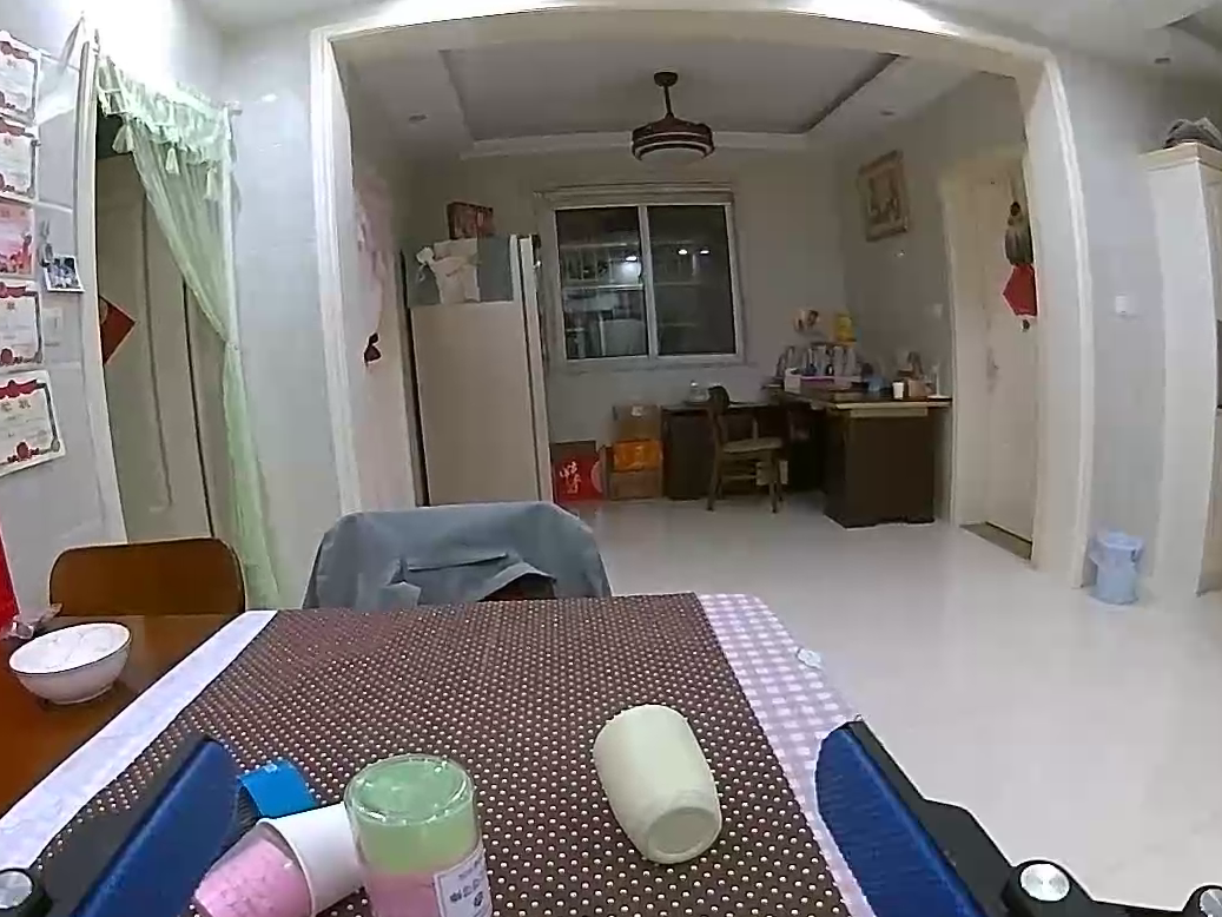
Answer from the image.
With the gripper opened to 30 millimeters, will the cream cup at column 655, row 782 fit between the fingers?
No

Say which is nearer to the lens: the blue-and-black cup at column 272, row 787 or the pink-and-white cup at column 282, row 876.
The pink-and-white cup sits closer.

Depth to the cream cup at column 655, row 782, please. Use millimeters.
Close to 452 millimeters.

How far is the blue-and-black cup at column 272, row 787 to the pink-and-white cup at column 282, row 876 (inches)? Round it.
Estimated: 4 inches.

